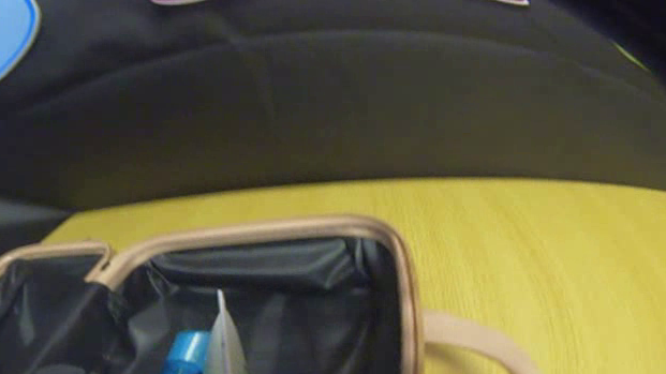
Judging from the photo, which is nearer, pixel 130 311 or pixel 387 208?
pixel 130 311

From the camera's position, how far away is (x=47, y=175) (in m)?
0.38

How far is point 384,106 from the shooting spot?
34.2 centimetres

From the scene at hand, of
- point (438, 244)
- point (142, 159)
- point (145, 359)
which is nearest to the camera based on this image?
point (145, 359)

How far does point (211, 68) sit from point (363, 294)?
28.6 centimetres

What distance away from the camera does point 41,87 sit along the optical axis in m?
0.27

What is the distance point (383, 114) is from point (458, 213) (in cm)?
14.1

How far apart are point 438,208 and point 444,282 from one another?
0.12m

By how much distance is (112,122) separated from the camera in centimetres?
33.9

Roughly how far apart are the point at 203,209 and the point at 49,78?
0.31 metres

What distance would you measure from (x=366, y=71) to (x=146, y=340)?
0.36 m

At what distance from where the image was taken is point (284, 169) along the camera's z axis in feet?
1.37

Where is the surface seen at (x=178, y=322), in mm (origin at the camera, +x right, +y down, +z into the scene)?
(-127, 126, 226)

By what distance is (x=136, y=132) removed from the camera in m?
0.36

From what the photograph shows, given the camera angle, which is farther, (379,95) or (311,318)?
(379,95)

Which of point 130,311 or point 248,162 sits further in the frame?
point 248,162

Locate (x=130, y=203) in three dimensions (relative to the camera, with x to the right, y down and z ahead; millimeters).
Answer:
(-323, 13, 458)

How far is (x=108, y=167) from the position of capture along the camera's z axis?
1.296 feet

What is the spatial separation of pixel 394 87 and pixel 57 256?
16.69 inches

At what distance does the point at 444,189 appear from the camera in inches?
15.06

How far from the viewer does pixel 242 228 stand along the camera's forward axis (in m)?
0.25

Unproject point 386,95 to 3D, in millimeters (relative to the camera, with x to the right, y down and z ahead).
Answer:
(67, -118, 332)

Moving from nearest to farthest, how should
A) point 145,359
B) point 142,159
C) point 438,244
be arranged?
point 145,359, point 438,244, point 142,159
